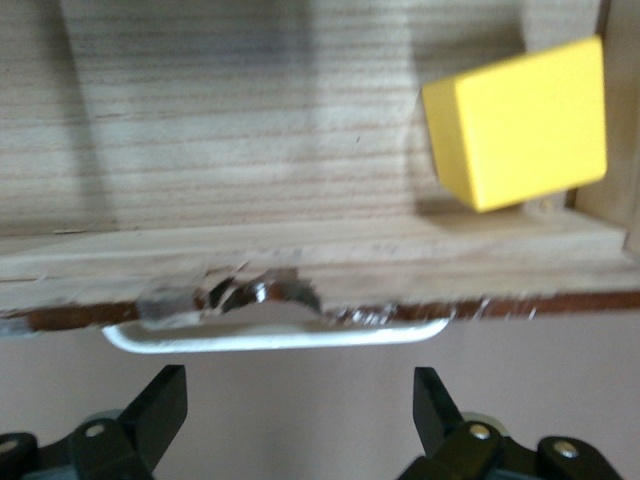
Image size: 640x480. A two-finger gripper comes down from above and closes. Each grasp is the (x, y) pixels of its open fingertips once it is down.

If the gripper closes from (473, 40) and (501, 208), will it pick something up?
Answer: Yes

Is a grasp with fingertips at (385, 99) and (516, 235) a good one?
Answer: No

